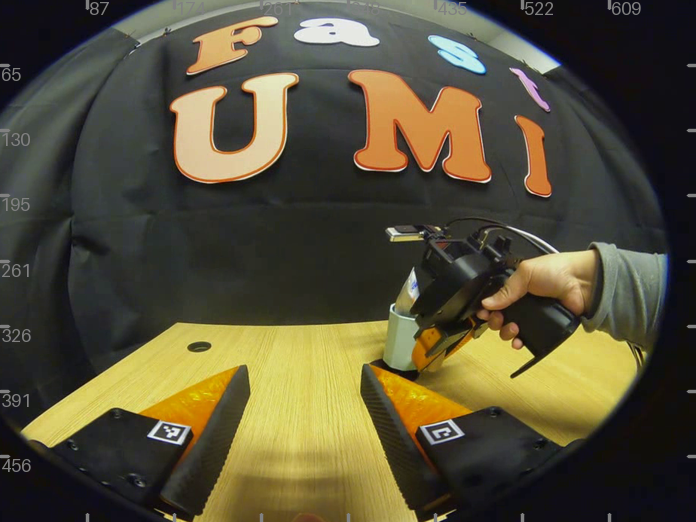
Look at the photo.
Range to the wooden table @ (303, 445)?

0.228 meters

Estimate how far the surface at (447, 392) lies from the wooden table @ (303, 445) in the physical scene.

0.257 meters

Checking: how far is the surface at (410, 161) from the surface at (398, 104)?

0.172 meters

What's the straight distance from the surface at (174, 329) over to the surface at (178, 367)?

0.211 meters

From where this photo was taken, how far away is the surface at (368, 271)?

0.593 meters

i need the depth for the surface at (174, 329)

0.523 meters

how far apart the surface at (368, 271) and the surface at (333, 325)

0.194 meters

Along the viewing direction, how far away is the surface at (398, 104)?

0.459 meters

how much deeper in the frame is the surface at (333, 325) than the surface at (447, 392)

0.292 meters

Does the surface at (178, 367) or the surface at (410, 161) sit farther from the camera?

The surface at (410, 161)

